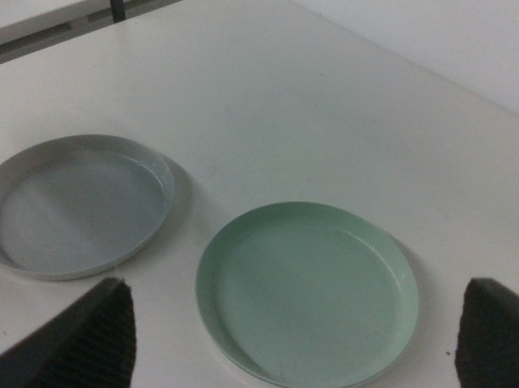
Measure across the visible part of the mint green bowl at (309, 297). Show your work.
Actual span ≈ 17.9 cm
Opposite edges: (197, 295), (417, 295)
Span in pixels = 417 - 197 = 220 px
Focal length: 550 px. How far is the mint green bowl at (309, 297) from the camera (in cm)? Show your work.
Distance = focal length * actual span / span in pixels = 550 * 17.9 / 220 = 44.8 cm
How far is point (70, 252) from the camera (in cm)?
49.4
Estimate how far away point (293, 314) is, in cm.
44.8
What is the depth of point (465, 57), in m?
0.695
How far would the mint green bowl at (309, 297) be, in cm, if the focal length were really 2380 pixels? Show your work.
Distance = focal length * actual span / span in pixels = 2380 * 17.9 / 220 = 193.6 cm
